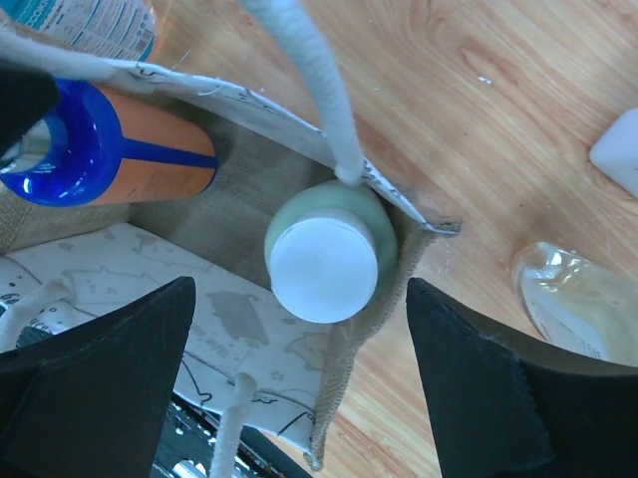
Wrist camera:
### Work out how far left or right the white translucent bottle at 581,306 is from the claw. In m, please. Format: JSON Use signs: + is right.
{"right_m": 0.155}

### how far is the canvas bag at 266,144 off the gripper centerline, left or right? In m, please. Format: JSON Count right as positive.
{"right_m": -0.034}

